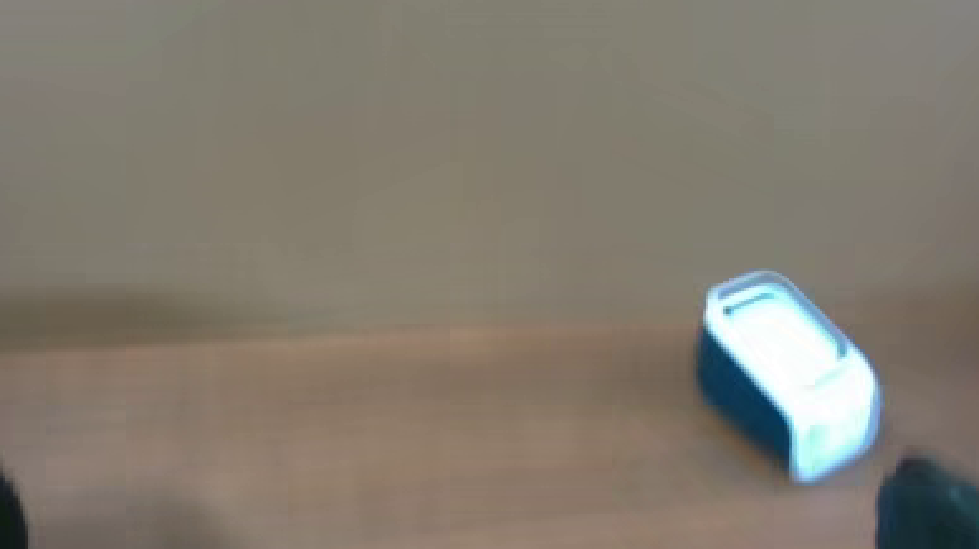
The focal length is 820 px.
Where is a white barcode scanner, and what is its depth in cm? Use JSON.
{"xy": [785, 373], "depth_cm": 57.4}
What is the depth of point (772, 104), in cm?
69.8
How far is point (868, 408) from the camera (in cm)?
58.5
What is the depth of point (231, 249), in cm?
70.8
